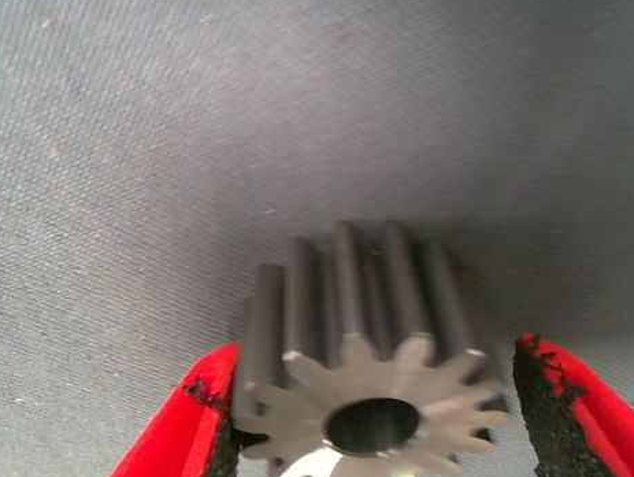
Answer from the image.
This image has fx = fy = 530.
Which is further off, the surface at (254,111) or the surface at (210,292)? surface at (210,292)
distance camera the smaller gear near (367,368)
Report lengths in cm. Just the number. 7.0
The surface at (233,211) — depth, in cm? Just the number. 8.4
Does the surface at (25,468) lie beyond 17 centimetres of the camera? no
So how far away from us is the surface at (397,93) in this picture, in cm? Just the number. 7.4
